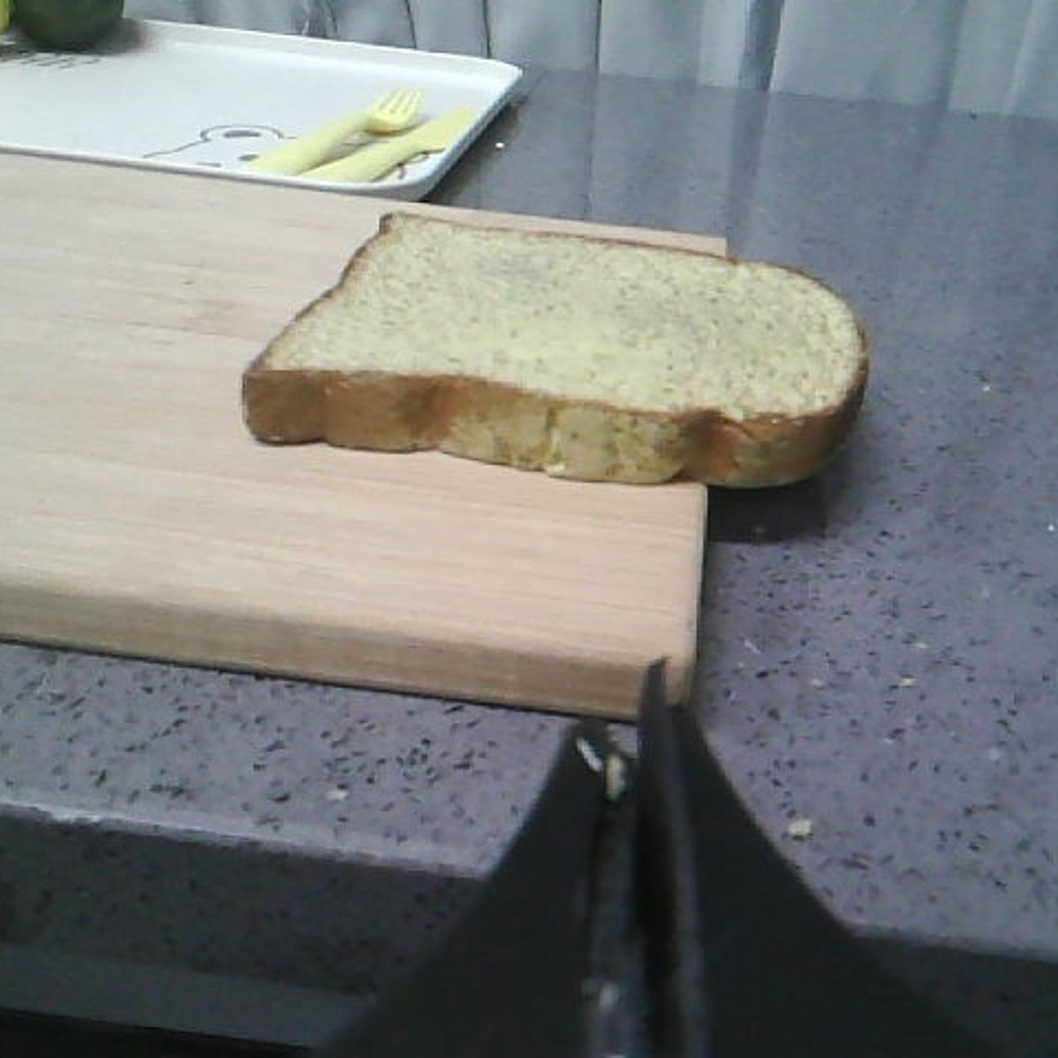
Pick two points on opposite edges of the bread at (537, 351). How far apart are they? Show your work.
Physical size ≈ 14.2 cm
Edge pixels: (292, 322), (863, 390)
Size in pixels = √((863 - 292)² + (390 - 322)²) = 575 px
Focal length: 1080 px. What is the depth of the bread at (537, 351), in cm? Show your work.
Depth = focal length × physical size / size in pixels = 1080 × 14.2 / 575 = 26.7 cm
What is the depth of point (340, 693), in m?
0.208
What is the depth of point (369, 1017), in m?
0.066
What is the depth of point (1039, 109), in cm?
72.2
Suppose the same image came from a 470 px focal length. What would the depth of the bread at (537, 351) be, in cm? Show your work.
Depth = focal length × physical size / size in pixels = 470 × 14.2 / 575 = 11.6 cm
